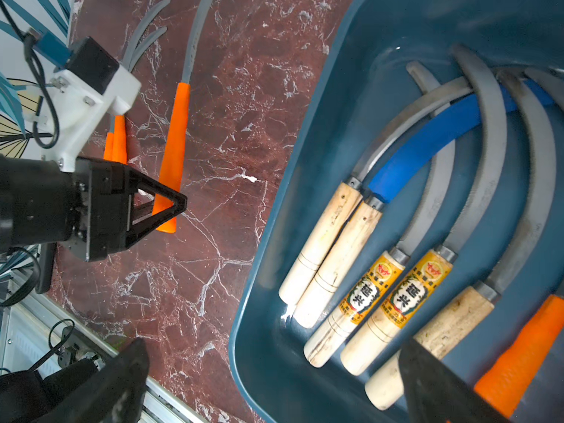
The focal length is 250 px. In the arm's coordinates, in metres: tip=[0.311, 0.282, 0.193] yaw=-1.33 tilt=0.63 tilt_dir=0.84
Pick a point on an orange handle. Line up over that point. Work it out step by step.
Orange handle: at (172, 162)
Going straight down, the gripper lands at: (335, 274)
Offset right in the picture: about -0.159 m
Offset up in the picture: about 0.102 m
Picture right, in the arm's axes = (cos(yaw), sin(yaw)) = (cos(-1.33), sin(-1.33)) = (0.238, -0.971)
Picture up, in the arm's axes = (-sin(yaw), cos(yaw)) = (0.971, 0.238)
Move = offset right * picture right + offset up * picture up = -0.159 * (0.238, -0.971) + 0.102 * (0.971, 0.238) = (0.061, 0.179) m
Target = tip + move = (0.311, 0.282) + (0.061, 0.179) = (0.372, 0.461) m
Distance to move = sqrt(0.061^2 + 0.179^2) = 0.189 m
Lined up already (within 0.02 m)? 0.189 >= 0.02, so no
